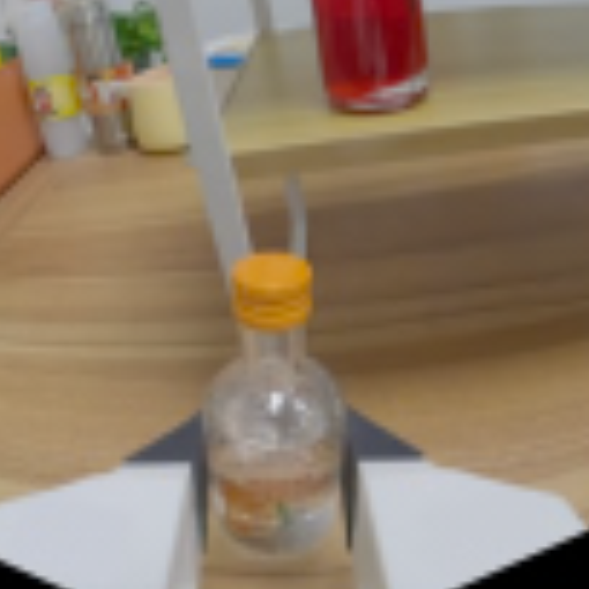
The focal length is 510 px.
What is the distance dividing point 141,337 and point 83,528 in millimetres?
263

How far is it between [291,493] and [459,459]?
0.143 metres

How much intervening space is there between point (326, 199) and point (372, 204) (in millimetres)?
43

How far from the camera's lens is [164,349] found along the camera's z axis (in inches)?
12.60

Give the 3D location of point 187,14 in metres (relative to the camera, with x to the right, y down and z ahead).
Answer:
(-0.030, -0.077, 0.122)

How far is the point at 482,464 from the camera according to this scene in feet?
0.730

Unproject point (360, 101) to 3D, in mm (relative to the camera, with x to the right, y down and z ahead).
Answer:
(23, -62, 156)

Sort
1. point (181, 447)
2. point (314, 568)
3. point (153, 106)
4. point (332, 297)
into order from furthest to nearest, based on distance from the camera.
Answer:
1. point (153, 106)
2. point (332, 297)
3. point (314, 568)
4. point (181, 447)

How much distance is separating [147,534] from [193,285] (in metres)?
0.299

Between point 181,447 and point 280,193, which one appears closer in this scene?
point 181,447

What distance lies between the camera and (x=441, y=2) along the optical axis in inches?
65.57

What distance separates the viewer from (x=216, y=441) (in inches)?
4.44

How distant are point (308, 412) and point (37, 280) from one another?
365mm

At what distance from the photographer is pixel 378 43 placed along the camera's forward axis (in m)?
0.143

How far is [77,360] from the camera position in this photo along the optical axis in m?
0.318

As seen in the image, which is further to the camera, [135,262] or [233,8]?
[233,8]

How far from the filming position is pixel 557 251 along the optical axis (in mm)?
327

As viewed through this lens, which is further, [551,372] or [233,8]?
[233,8]

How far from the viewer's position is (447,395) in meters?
0.260

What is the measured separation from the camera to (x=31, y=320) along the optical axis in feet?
1.170

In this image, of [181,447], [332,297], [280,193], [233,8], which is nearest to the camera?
[181,447]

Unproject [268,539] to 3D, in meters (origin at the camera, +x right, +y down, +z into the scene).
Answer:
(-0.006, 0.068, 0.125)

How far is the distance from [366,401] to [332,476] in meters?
0.150
